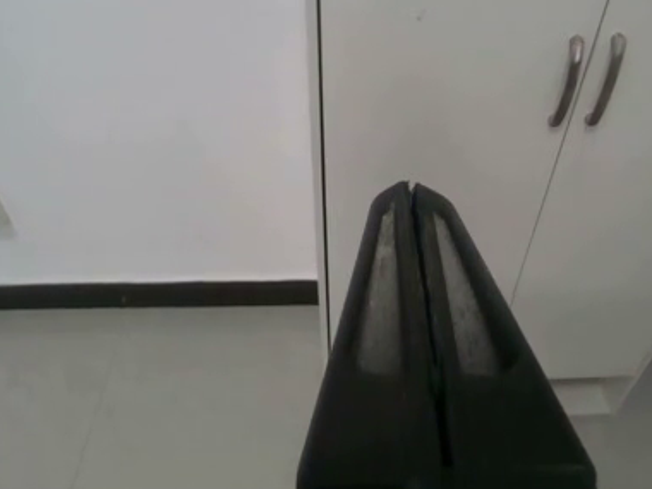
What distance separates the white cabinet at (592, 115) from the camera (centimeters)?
59.2 cm

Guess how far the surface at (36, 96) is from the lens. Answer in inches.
37.0 in

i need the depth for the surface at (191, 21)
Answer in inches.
33.2 in

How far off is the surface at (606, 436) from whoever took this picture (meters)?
1.099 m

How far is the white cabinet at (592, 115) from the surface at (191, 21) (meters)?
0.584 m

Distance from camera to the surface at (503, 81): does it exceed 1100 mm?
No

